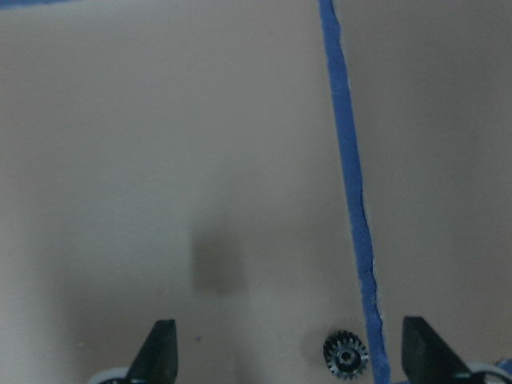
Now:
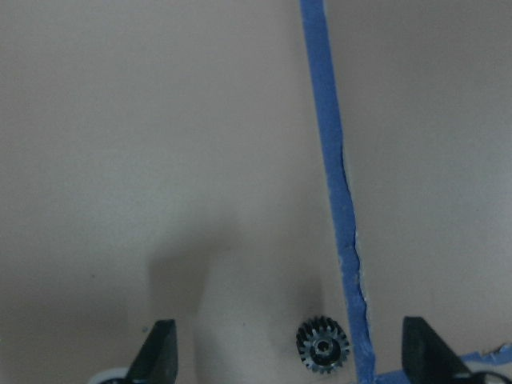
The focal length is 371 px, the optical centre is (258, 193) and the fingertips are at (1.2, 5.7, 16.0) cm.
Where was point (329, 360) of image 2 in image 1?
[351, 367]
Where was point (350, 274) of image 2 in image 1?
[368, 296]
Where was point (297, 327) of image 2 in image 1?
[324, 340]
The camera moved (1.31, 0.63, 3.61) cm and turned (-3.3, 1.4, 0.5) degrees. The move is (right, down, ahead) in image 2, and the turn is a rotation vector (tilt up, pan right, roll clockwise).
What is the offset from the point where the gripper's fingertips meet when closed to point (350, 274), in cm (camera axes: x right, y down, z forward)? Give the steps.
Same point in image 1: (368, 296)
Lens distortion: small
Without the rotation = (368, 296) rotated by (3.3, -1.4, -0.5) degrees = (358, 272)
Shift in x = 358 - 350 = 8 px, too small to triangulate
Depth ~ 16.6 cm
Right of the camera = (x - centre x) * depth / focal length = (350 - 258) * 16.6 / 371 = 4.1 cm
Down from the camera = (y - centre y) * depth / focal length = (274 - 193) * 16.6 / 371 = 3.6 cm
Offset = (right, down, depth) - fingertips = (4.1, 3.6, 16.6) - (1.2, 5.7, 16.0) = (2.9, -2.1, 0.6) cm
Between the fingers? no
